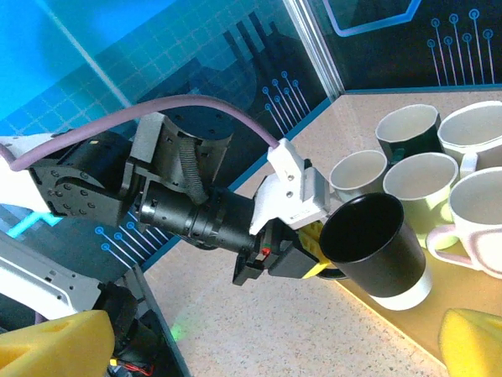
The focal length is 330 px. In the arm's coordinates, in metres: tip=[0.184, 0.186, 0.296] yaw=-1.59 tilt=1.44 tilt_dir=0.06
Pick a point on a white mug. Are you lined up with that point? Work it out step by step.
White mug: at (493, 203)
Spot straight below the gripper: below the picture
Offset right in the picture ≈ 0.143 m
Offset up in the picture ≈ 0.212 m
Picture right, in the arm's axes = (cos(yaw), sin(yaw)) = (cos(-1.59), sin(-1.59)) = (-0.019, -1.000)
Picture up, in the arm's axes = (-sin(yaw), cos(yaw)) = (1.000, -0.019)
Move = offset right · picture right + offset up · picture up = 0.143 · (-0.019, -1.000) + 0.212 · (1.000, -0.019) = (0.209, -0.147) m
New position = tip + move = (0.184, 0.186) + (0.209, -0.147) = (0.393, 0.039) m
Distance to move = √(0.209² + (-0.147)²) = 0.256 m
Lined up (within 0.02 m)? 0.256 ≥ 0.02, so no
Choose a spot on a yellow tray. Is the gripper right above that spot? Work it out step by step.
Yellow tray: at (459, 287)
Spot straight below the gripper: below the picture
Offset right in the picture ≈ 0.085 m
Offset up in the picture ≈ 0.191 m
Picture right, in the arm's axes = (cos(yaw), sin(yaw)) = (cos(-1.59), sin(-1.59)) = (-0.019, -1.000)
Picture up, in the arm's axes = (-sin(yaw), cos(yaw)) = (1.000, -0.019)
Move = offset right · picture right + offset up · picture up = 0.085 · (-0.019, -1.000) + 0.191 · (1.000, -0.019) = (0.189, -0.089) m
New position = tip + move = (0.184, 0.186) + (0.189, -0.089) = (0.373, 0.097) m
Distance to move = √(0.189² + (-0.089)²) = 0.209 m
Lined up (within 0.02 m)? 0.209 ≥ 0.02, so no
